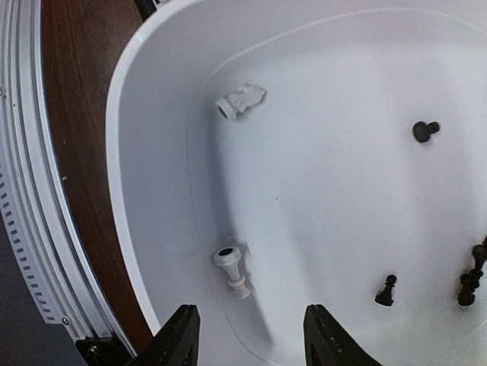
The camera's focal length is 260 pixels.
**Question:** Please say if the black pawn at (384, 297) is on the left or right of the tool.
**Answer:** right

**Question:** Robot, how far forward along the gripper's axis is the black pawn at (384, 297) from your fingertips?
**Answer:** 54 mm

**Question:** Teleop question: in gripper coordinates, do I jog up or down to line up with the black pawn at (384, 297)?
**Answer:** down

